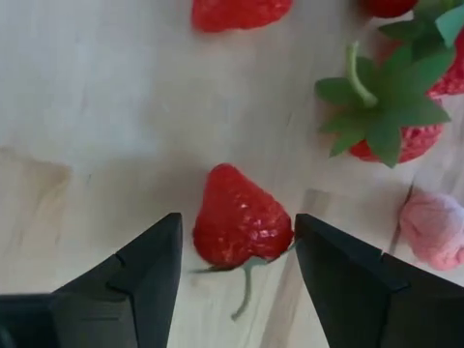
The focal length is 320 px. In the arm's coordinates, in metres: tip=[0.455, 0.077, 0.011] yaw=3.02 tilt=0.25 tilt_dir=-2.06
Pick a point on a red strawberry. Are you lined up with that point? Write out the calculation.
Red strawberry: pixel (241, 219)
Where the gripper would land: (246, 228)
Gap right in the image: about -0.005 m
Gap up in the image: about 0.007 m
Image right, in the arm's axes = (cos(yaw), sin(yaw)) = (cos(3.02), sin(3.02)) = (-0.993, 0.121)
Image up, in the arm's axes = (-sin(yaw), cos(yaw)) = (-0.121, -0.993)
Move = gap right * image right + gap up * image up = -0.005 * (-0.993, 0.121) + 0.007 * (-0.121, -0.993) = (0.004, -0.008) m
New position = tip + move = (0.455, 0.077) + (0.004, -0.008) = (0.459, 0.069) m
Distance to move = sqrt(0.004^2 + (-0.008)^2) = 0.009 m
Lined up (within 0.02 m)? 0.009 < 0.02, so yes
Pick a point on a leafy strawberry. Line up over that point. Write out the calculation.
Leafy strawberry: pixel (397, 126)
Where the gripper would land: (246, 228)
Gap right in the image: about 0.045 m
Gap up in the image: about 0.035 m
Image right, in the arm's axes = (cos(yaw), sin(yaw)) = (cos(3.02), sin(3.02)) = (-0.993, 0.121)
Image up, in the arm's axes = (-sin(yaw), cos(yaw)) = (-0.121, -0.993)
Move = gap right * image right + gap up * image up = 0.045 * (-0.993, 0.121) + 0.035 * (-0.121, -0.993) = (-0.049, -0.029) m
New position = tip + move = (0.455, 0.077) + (-0.049, -0.029) = (0.406, 0.048) m
Distance to move = sqrt((-0.049)^2 + (-0.029)^2) = 0.057 m
Lined up before moving (within 0.02 m)? 0.057 >= 0.02, so no
